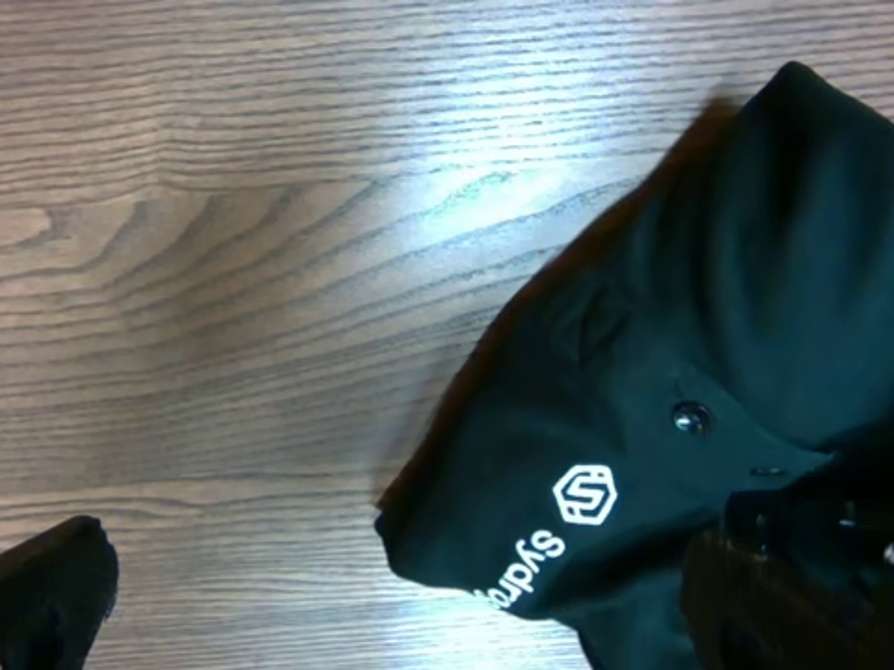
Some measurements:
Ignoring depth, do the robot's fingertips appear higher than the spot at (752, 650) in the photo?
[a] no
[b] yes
b

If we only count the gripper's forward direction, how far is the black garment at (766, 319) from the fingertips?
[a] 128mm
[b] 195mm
a

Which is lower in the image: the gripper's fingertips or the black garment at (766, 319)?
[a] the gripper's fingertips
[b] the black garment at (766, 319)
a

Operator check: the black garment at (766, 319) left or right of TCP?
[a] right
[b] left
a

